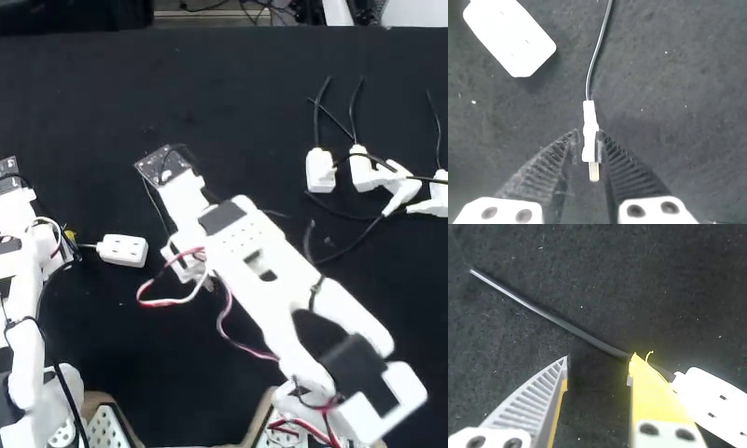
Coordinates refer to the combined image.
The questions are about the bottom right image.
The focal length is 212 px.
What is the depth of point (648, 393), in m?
0.092
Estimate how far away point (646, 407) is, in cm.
8.4
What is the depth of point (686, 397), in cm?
13.0
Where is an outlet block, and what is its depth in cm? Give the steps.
Pixel: (709, 397)
Opposite edges: (701, 425), (727, 383)
Span in pixels = √((727 - 701)² + (425 - 383)²) = 49 px
Real span ≈ 3.2 cm
Distance from the camera = focal length · real span / span in pixels = 212 · 3.2 / 49 = 13.8 cm
